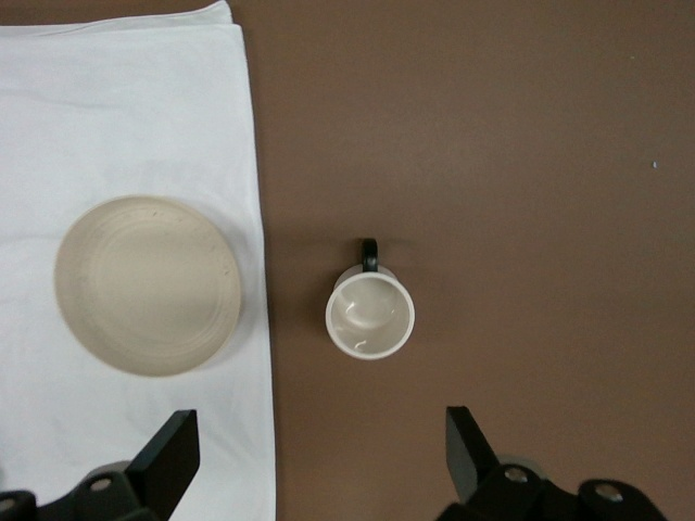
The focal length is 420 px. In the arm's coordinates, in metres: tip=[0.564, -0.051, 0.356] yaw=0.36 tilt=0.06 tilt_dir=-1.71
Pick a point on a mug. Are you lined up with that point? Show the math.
Mug: at (370, 313)
Where the gripper would land: (346, 262)
Offset right in the picture ≈ 0.030 m
Offset up in the picture ≈ -0.065 m
Picture right, in the arm's axes = (cos(yaw), sin(yaw)) = (cos(0.36), sin(0.36)) = (0.936, 0.352)
Picture up, in the arm's axes = (-sin(yaw), cos(yaw)) = (-0.352, 0.936)
Move = offset right × picture right + offset up × picture up = 0.030 × (0.936, 0.352) + (-0.065) × (-0.352, 0.936) = (0.051, -0.050) m
Goal = tip + move = (0.564, -0.051) + (0.051, -0.050) = (0.615, -0.101) m
Length of the move = √(0.051² + (-0.050)²) = 0.071 m
Lined up (within 0.02 m)? 0.071 ≥ 0.02, so no
